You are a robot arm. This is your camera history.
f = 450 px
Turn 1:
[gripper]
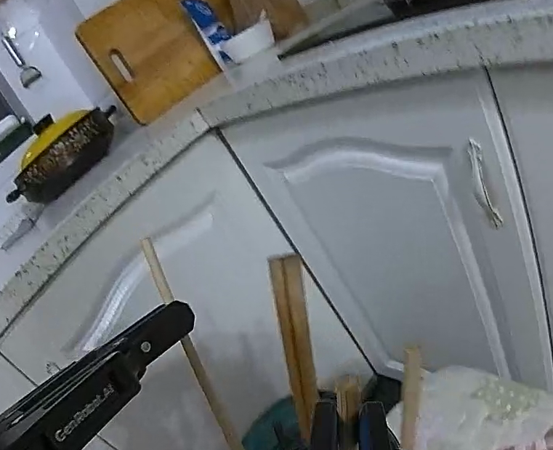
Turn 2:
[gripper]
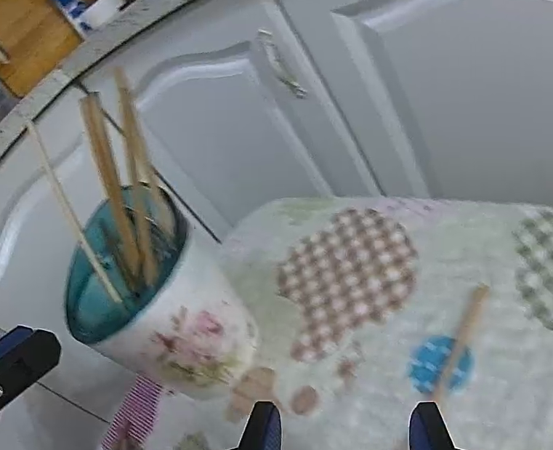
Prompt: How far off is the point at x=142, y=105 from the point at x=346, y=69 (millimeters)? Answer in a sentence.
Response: It comes to 386 mm.

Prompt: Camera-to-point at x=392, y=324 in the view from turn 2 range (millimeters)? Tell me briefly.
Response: Somewhere near 295 mm.

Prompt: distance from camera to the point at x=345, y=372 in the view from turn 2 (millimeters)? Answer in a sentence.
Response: I'd estimate 289 mm.

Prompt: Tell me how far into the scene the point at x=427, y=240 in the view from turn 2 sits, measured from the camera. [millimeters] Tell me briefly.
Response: Somewhere near 330 mm.

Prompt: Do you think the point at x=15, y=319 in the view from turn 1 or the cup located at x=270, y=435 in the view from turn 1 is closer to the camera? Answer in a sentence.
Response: It looks like the cup located at x=270, y=435 in the view from turn 1 is nearer.

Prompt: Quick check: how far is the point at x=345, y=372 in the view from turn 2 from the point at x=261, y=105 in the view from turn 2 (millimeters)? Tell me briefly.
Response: ~447 mm

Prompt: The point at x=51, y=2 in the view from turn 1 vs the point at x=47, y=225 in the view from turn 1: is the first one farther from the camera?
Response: Yes

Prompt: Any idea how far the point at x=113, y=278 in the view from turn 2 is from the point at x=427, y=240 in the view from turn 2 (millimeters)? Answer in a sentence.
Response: It's about 254 mm.

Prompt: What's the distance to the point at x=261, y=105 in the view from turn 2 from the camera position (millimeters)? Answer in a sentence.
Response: The point at x=261, y=105 in the view from turn 2 sits about 636 mm away.

